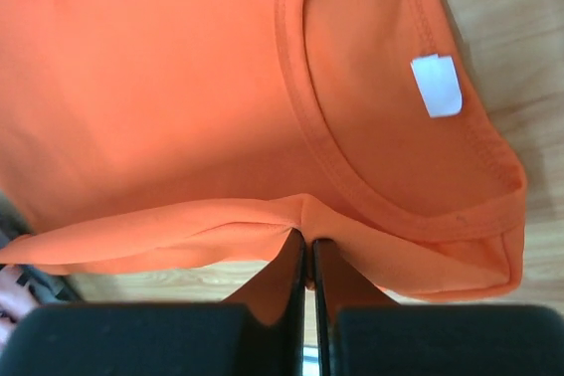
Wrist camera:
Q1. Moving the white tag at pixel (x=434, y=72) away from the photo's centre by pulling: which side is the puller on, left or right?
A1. right

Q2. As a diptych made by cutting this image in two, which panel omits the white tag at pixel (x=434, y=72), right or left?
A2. left

